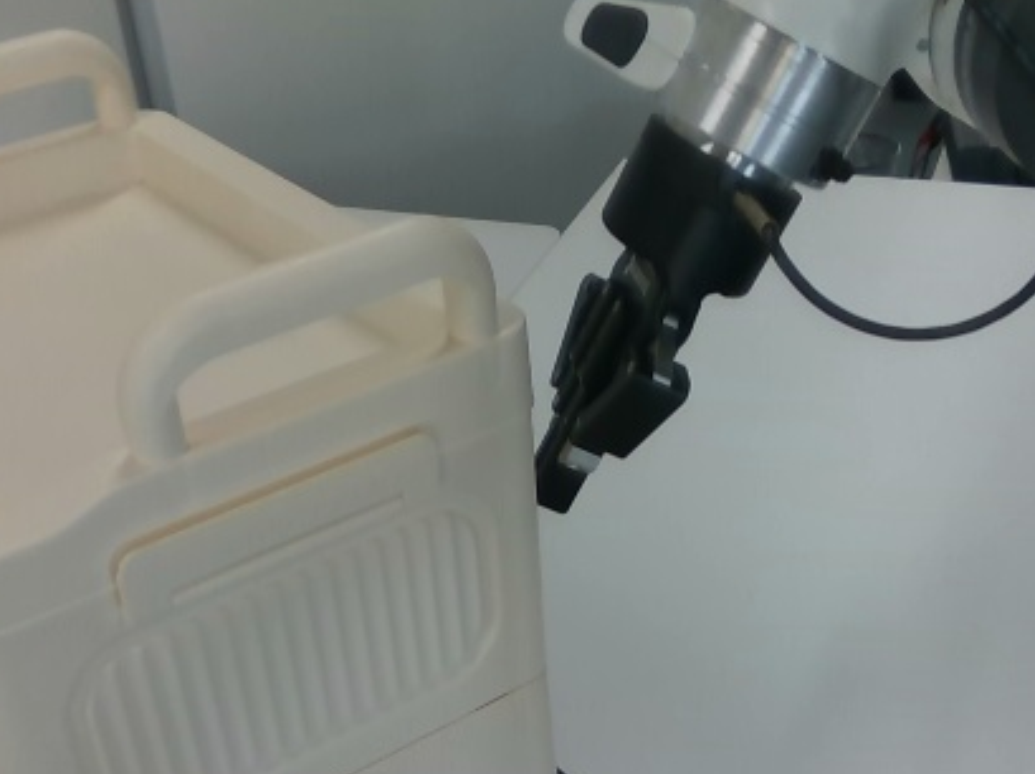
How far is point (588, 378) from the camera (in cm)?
69.1
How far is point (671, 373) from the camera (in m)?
0.652
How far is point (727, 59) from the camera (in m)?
0.620
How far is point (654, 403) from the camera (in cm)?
65.9
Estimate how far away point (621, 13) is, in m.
0.654
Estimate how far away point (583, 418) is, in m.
0.686
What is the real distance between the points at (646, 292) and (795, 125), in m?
0.095
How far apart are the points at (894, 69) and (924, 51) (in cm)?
1.7
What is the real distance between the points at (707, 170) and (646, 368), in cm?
8.4
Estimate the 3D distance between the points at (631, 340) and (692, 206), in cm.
6.3
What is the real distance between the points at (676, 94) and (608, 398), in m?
0.128
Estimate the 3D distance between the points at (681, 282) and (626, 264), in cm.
6.2
